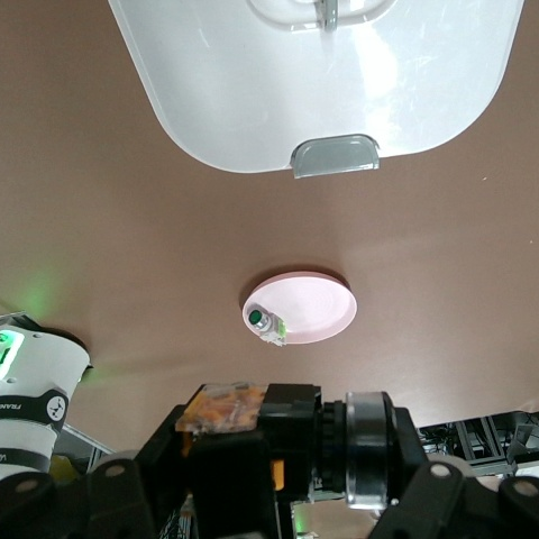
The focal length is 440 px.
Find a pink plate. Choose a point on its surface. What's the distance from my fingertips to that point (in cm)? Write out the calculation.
Where the fingertips would meet: at (290, 438), depth ~ 16.4 cm
Pink plate: at (316, 305), depth ~ 71.2 cm
Ahead = object depth - fingertip depth = 71.2 - 16.4 = 54.8 cm
Right of the fingertips ~ 0.7 cm
Down from the fingertips ~ -1.1 cm
Total distance = sqrt(ahead**2 + right**2 + down**2) = sqrt(54.8**2 + 0.7**2 + (-1.1)**2) = 54.8 cm
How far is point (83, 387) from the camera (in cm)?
85.5
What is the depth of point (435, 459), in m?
0.119
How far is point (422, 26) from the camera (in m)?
0.256
